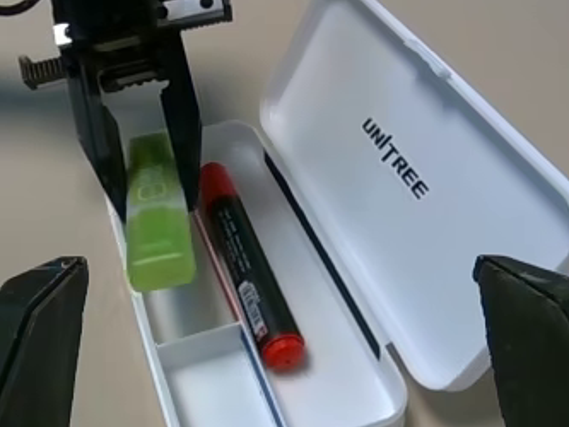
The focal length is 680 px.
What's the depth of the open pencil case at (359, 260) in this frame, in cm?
29cm, roughly.
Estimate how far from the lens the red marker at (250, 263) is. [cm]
Its depth is about 29cm.
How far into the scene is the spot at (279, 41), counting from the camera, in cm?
46cm, roughly.
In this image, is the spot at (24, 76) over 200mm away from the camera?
yes
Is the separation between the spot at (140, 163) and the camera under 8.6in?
no
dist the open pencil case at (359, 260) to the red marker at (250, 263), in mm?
roughly 47mm
